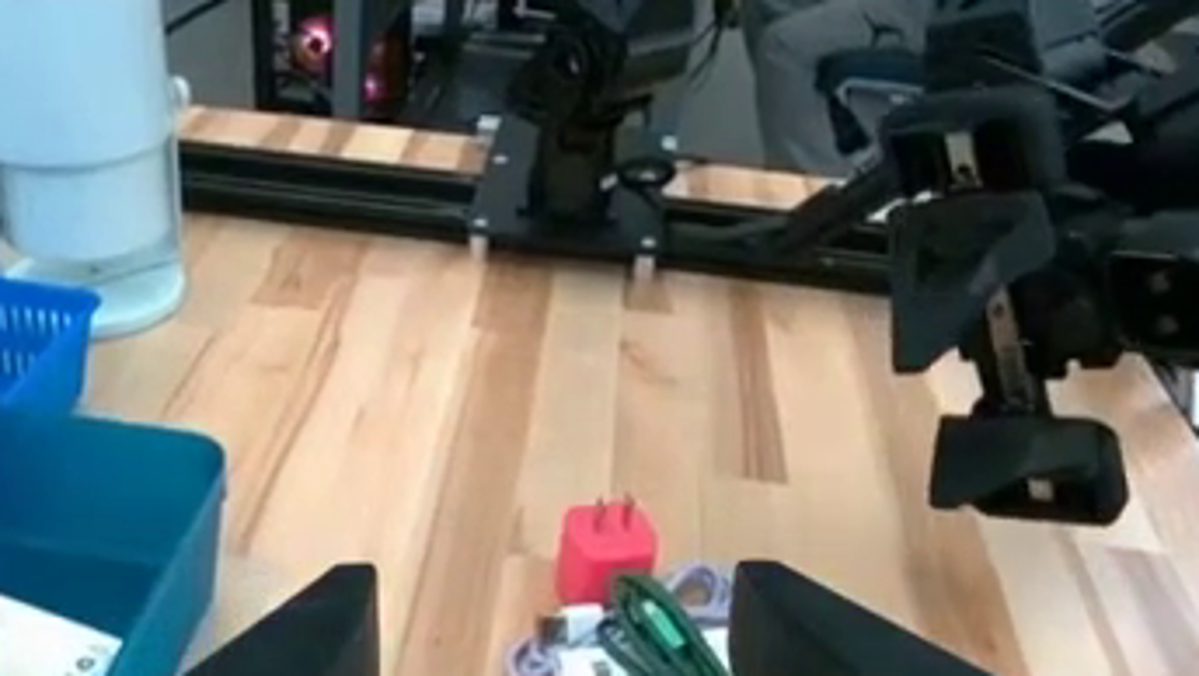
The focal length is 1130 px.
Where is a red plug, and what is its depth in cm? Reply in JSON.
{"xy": [608, 541], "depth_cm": 45.5}
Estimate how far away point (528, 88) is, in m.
0.715
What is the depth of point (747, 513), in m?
0.537
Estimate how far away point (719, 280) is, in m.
0.732
